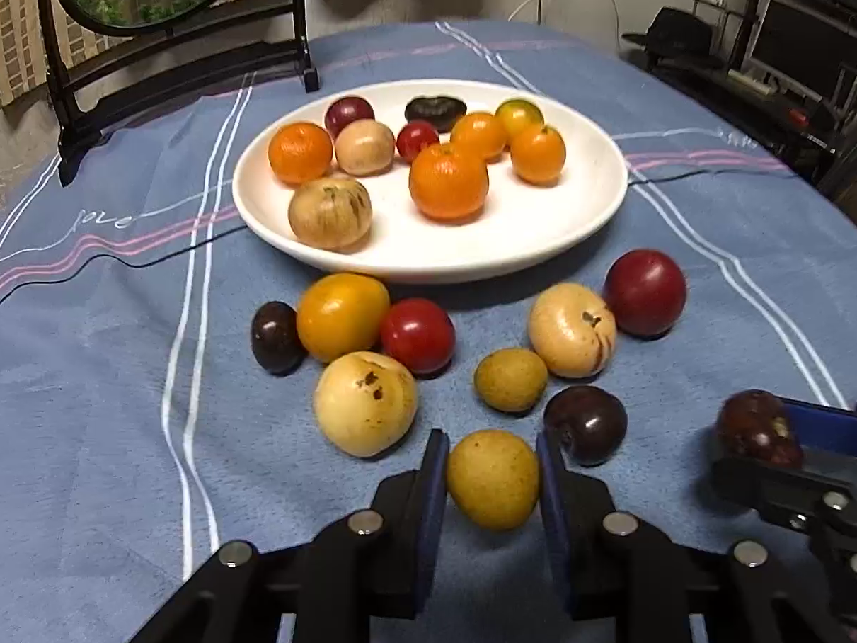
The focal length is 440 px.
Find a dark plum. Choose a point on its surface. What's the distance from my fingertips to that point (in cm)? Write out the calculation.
Where the fingertips would meet: pixel (488, 443), depth: about 13.1 cm
Dark plum: pixel (587, 424), depth: about 15.1 cm
Forward = object depth - fingertip depth = 15.1 - 13.1 = 2.0 cm
Right of the fingertips: about 3.5 cm
Down from the fingertips: about -0.1 cm
Straight-line distance = sqrt(forward^2 + right^2 + down^2) = sqrt(2.0^2 + 3.5^2 + (-0.1)^2) = 4.0 cm
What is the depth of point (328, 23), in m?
0.877
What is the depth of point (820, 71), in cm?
87.7
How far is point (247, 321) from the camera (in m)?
0.198
